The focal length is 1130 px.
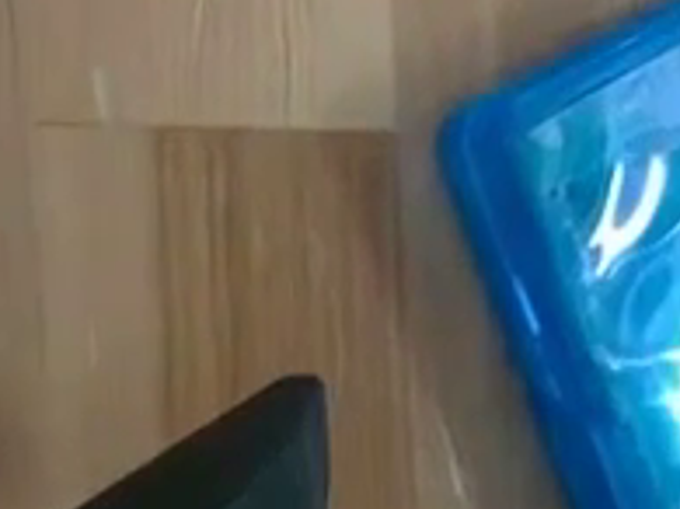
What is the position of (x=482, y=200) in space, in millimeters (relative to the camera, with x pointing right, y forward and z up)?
(18, 139, 7)

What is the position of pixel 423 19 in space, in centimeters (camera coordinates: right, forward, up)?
(1.1, 13.9, 2.9)

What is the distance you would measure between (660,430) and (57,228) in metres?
0.083

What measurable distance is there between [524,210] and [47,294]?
0.190ft

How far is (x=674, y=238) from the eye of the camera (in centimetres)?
15.2

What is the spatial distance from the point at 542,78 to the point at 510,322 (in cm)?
3.1

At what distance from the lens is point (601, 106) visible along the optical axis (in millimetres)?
145

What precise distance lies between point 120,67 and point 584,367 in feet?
0.222

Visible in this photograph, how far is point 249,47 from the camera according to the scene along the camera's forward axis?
0.126 metres

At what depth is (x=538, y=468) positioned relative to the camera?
149mm

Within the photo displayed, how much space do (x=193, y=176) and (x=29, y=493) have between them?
0.035 metres

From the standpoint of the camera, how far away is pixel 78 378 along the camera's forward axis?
0.115 metres

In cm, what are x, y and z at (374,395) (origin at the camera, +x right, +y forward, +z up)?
(0.5, 13.4, -1.7)

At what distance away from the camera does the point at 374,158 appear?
0.135 m

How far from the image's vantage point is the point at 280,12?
12.8 cm

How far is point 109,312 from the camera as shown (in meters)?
0.117

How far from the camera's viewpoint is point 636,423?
14.6cm
